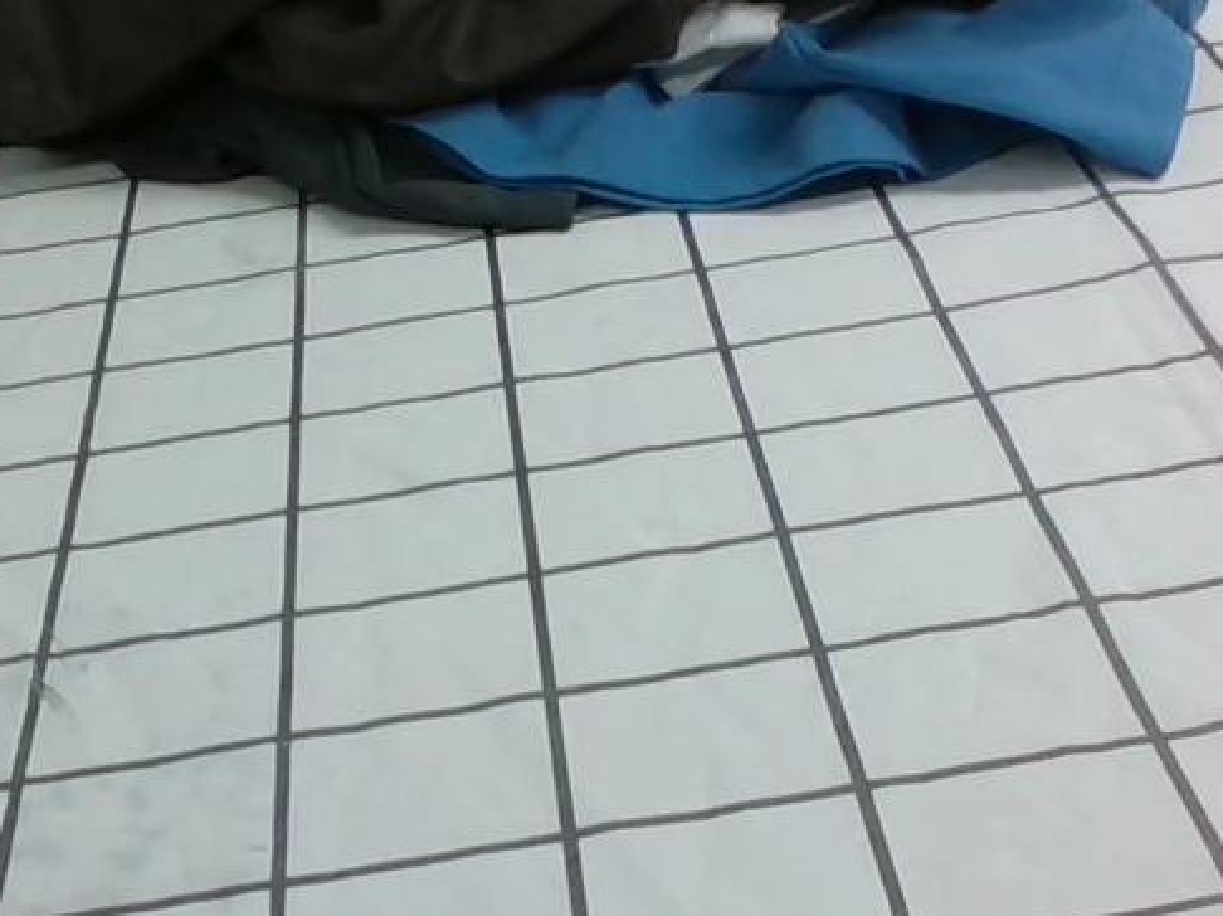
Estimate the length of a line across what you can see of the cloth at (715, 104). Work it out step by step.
Physical size ≈ 19.4 cm
Edges: (414, 130), (1192, 65)
Size in the image = √((1192 - 414)² + (130 - 65)²) = 781 px
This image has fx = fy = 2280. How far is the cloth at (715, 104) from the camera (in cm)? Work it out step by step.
Distance from the camera = focal length · physical size / size in the image = 2280 · 19.4 / 781 = 56.6 cm
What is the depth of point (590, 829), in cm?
37.7
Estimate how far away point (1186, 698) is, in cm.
38.2
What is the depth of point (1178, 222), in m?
0.523
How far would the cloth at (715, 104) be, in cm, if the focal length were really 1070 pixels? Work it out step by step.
Distance from the camera = focal length · physical size / size in the image = 1070 · 19.4 / 781 = 26.6 cm
